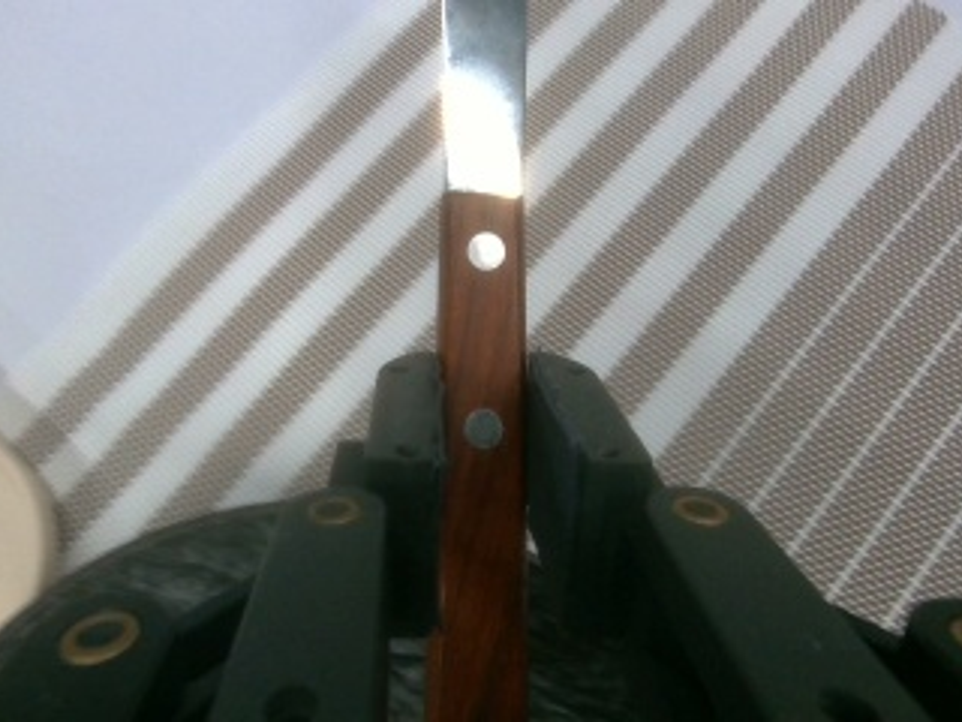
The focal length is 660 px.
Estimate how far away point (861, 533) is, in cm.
15.9
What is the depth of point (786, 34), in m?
0.193
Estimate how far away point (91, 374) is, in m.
0.185
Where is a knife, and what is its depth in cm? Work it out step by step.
Position in the image: (479, 639)
Edges: (443, 361), (524, 361)
Size in pixels = 524 − 443 = 81 px
Actual size ≈ 1.1 cm
Distance from the camera = focal length × actual size / size in pixels = 660 × 1.1 / 81 = 9.0 cm
